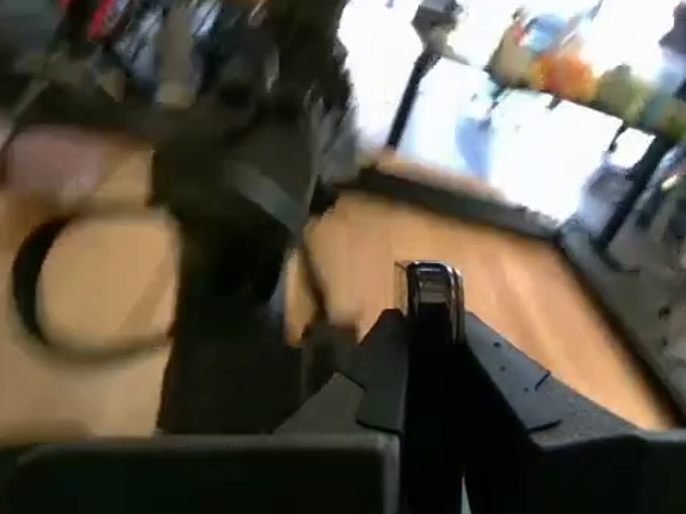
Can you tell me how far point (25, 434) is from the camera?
0.874 feet

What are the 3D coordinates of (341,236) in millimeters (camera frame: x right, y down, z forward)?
(0, -22, 525)

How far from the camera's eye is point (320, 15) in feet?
0.87

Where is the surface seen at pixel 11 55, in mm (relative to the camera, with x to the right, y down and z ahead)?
(-299, -183, 478)

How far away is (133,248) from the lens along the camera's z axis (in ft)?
1.36

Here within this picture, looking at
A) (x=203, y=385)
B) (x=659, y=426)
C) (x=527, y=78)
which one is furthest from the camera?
(x=527, y=78)

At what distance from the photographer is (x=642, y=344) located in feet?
1.58

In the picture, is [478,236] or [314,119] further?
[478,236]

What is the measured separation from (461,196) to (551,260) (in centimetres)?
14.6

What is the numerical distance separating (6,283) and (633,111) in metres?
2.40

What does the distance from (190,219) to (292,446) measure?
168 mm

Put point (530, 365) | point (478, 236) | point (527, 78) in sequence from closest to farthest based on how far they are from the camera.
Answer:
point (530, 365) < point (478, 236) < point (527, 78)

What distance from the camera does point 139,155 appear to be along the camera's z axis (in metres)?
0.55

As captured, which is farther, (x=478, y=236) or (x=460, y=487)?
(x=478, y=236)

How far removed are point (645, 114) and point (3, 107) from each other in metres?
2.38

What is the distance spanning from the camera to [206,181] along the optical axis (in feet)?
0.59

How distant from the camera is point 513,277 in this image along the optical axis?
55.7 centimetres

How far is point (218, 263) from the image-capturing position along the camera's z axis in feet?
0.67

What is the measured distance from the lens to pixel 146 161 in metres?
0.54

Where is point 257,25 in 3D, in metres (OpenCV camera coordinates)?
(-0.044, -0.120, 0.263)

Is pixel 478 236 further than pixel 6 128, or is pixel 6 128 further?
pixel 478 236

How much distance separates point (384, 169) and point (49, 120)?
377mm

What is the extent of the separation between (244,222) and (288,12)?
0.14 m
